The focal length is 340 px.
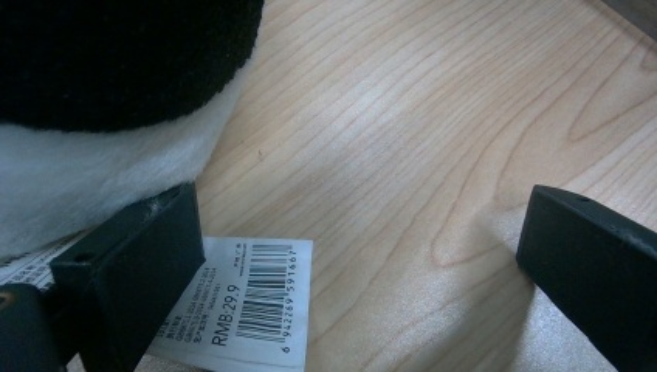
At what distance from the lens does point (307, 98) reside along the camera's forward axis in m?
0.120

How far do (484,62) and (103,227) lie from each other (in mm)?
133

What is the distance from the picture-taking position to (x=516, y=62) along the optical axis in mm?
128

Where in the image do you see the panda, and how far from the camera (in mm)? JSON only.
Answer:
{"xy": [99, 117], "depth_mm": 52}

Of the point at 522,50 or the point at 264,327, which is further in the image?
the point at 522,50

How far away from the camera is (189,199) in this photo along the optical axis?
0.254ft

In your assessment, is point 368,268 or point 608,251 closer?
point 608,251

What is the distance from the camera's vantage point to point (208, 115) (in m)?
0.074

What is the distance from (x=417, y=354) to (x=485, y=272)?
3.0 cm

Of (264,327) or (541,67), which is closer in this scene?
(264,327)

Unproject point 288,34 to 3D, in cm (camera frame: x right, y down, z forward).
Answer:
(-1.6, -6.0, 13.4)

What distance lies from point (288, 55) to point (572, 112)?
0.345 feet

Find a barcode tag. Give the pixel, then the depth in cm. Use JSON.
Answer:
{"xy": [244, 309], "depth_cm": 8.1}

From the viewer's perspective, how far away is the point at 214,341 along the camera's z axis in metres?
0.078

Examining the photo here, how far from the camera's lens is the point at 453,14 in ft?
0.457

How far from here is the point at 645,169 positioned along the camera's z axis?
0.358 feet

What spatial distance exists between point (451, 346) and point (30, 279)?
100 mm

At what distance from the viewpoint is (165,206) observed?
0.068 meters

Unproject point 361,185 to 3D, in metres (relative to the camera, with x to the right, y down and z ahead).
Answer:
(0.010, 0.000, 0.106)
